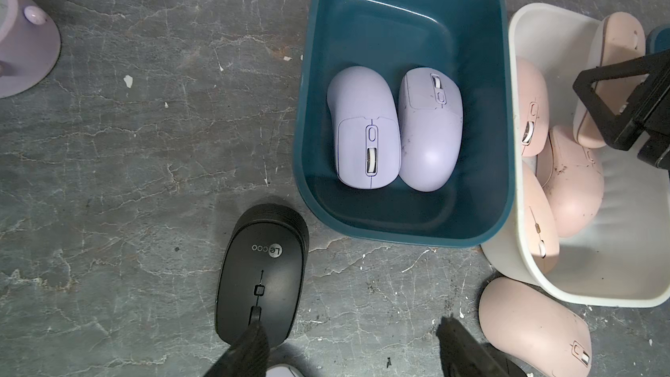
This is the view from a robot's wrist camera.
Q1. To separate the black mouse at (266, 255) from the gripper, is it good advice to move the black mouse toward the camera image's left?
1: yes
2: no
A1. 1

Q2. From the camera's view, which way should the gripper move to get away from the black mouse: right or left?
1: left
2: right
A2. 2

